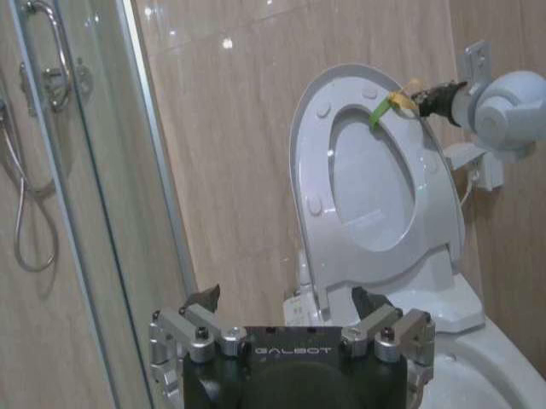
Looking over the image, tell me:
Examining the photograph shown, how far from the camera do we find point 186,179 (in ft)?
3.258

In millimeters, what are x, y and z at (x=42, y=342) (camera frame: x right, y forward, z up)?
(-849, 1009, -375)

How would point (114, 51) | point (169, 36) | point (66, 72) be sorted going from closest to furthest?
point (66, 72) → point (114, 51) → point (169, 36)

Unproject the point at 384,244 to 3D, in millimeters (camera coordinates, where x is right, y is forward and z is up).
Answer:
(280, 705, -72)

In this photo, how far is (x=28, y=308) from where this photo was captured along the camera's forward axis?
1005 mm

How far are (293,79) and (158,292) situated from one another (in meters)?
0.688

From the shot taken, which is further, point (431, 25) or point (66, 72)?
point (431, 25)

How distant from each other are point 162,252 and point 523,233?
1.142 m

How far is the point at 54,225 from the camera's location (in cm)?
99.9

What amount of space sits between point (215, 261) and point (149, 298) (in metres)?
0.291

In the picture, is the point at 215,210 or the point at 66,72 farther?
the point at 215,210

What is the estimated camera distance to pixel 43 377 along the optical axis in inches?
39.75

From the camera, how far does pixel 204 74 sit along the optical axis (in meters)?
0.983

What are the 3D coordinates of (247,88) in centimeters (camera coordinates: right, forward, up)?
(-9.6, 98.6, 31.7)

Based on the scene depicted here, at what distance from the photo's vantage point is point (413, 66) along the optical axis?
0.982 metres

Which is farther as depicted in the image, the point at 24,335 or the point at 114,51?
the point at 24,335

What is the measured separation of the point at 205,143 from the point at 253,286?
1.384ft

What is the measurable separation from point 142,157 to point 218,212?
28.1 cm

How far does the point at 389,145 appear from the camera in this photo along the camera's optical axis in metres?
0.733

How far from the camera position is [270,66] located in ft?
3.228

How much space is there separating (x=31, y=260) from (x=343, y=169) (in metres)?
1.115

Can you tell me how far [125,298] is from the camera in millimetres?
600

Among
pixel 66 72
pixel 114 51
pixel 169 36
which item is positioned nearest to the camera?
pixel 66 72
